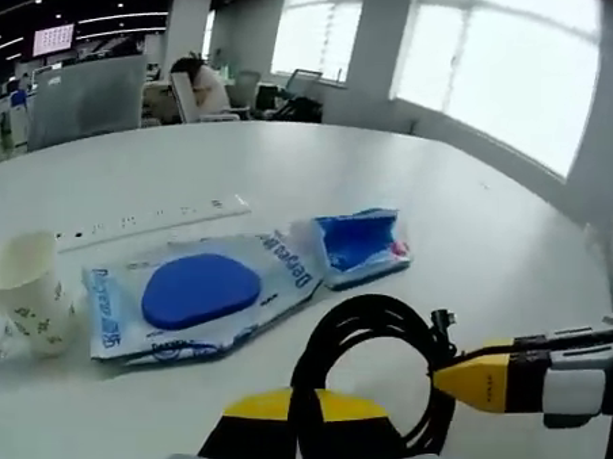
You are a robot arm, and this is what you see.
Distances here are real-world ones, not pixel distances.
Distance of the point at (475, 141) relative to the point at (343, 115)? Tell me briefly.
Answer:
I'd say 1.30 m.
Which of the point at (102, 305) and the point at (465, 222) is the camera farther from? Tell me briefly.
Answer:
The point at (465, 222) is further.
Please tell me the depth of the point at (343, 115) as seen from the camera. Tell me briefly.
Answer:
Roughly 2.70 m.
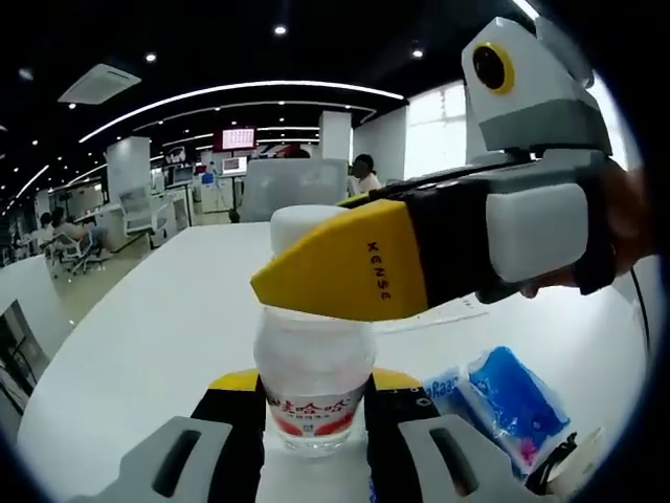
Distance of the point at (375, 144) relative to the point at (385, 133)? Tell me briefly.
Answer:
I'd say 0.61 m.
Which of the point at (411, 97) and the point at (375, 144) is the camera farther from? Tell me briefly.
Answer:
The point at (375, 144) is further.
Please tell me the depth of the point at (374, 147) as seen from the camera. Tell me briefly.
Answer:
Roughly 5.66 m.
